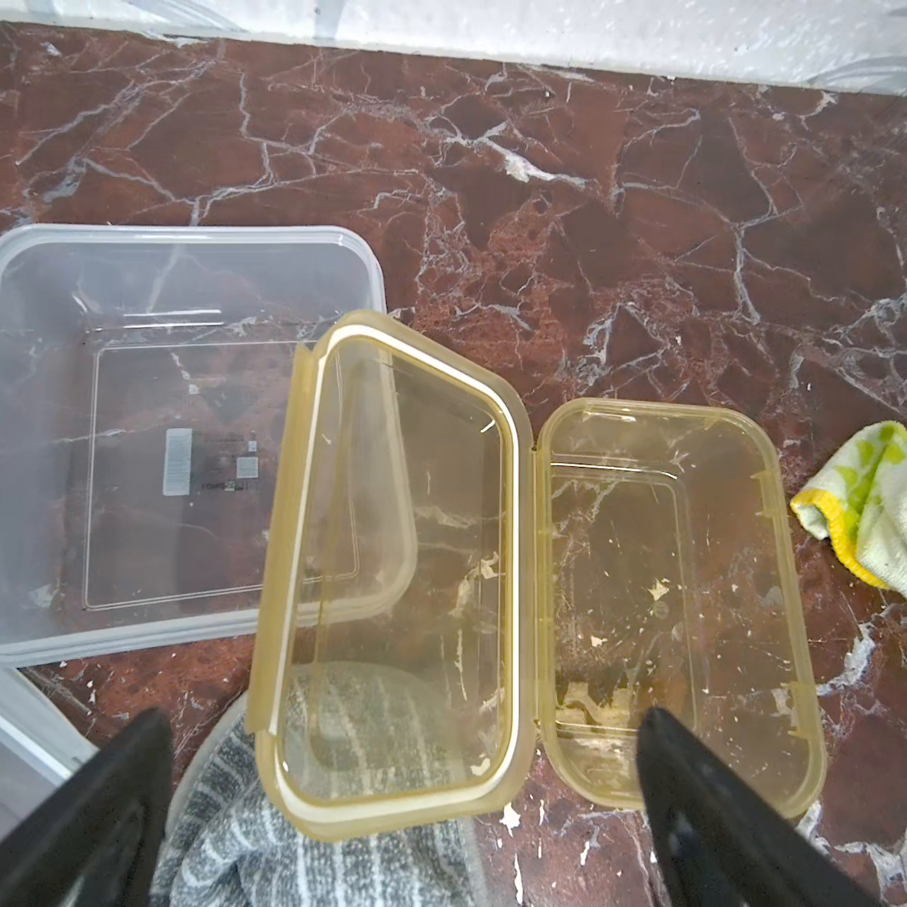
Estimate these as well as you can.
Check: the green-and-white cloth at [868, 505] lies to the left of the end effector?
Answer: No.
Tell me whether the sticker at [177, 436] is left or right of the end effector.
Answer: Left.
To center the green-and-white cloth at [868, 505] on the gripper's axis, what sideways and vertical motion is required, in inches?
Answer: It's 11.4 in right and 3.4 in down.
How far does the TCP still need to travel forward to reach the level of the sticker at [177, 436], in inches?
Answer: Still 7.5 in.
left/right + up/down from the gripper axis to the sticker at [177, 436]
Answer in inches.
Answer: Go 5.0 in left and 1.2 in down.
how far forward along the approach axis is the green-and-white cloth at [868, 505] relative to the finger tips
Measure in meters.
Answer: About 0.208 m.
